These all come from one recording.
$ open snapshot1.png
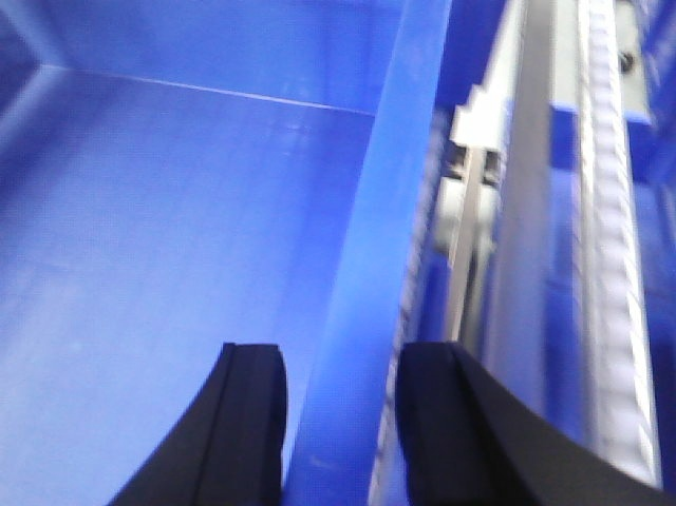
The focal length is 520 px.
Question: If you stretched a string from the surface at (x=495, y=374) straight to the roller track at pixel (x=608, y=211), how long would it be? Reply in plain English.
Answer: Around 21.1 cm, point to point.

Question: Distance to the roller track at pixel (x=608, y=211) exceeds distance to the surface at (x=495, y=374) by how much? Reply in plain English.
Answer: That's about 12.1 cm.

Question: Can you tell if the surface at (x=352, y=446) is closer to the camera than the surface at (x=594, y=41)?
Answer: Yep

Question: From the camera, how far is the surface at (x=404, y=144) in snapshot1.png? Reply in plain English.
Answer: It's 20.0 cm away.

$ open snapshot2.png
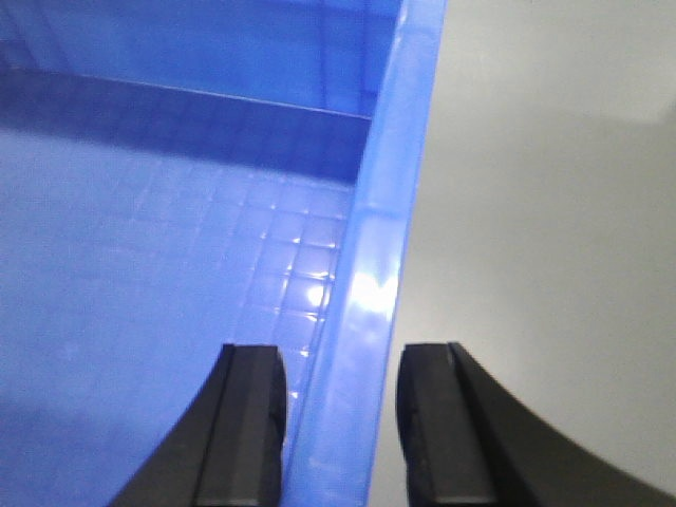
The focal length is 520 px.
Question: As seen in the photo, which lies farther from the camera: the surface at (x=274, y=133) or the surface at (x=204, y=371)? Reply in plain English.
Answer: the surface at (x=274, y=133)

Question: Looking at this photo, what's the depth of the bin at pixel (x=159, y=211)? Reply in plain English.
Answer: That's 31.8 cm.

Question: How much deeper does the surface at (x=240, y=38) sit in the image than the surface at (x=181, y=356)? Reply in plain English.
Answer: I'd say 6.3 cm.

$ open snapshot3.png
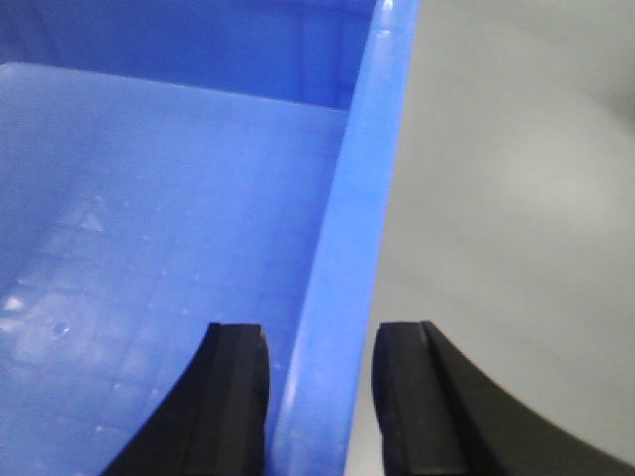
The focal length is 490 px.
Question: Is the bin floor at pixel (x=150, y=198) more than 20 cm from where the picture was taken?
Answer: Yep

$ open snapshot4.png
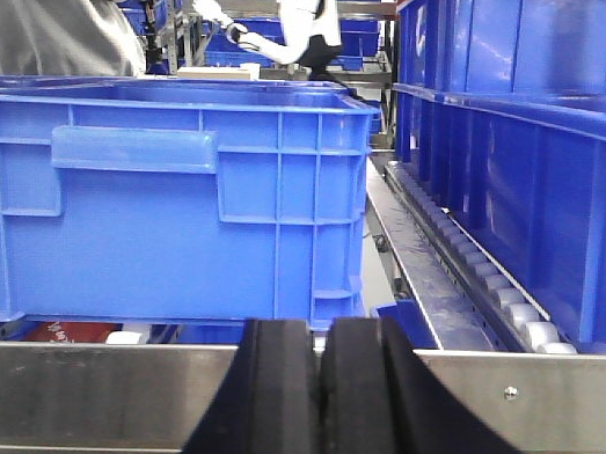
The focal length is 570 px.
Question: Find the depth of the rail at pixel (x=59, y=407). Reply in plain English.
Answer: 36.5 cm, roughly.

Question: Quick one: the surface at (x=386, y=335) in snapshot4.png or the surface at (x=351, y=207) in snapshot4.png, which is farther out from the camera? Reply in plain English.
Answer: I think the surface at (x=351, y=207) in snapshot4.png.

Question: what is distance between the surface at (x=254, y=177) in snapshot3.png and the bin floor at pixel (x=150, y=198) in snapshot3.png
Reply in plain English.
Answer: 7.0 cm or so.

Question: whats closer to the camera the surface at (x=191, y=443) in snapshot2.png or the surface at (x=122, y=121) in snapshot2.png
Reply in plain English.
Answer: The closer one is the surface at (x=191, y=443) in snapshot2.png.

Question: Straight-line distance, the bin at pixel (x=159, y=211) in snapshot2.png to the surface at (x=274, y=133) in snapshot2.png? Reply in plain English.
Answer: They're about 9.5 cm apart.

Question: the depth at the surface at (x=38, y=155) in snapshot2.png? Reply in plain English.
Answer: About 35.5 cm.

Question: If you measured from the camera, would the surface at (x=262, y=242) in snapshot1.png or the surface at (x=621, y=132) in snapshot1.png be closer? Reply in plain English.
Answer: The surface at (x=262, y=242) in snapshot1.png, I think.

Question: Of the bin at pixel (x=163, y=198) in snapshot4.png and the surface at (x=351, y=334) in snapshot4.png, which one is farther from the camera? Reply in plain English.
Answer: The bin at pixel (x=163, y=198) in snapshot4.png is farther.

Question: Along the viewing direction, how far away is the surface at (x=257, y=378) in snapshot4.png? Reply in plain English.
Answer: 9.4 cm.

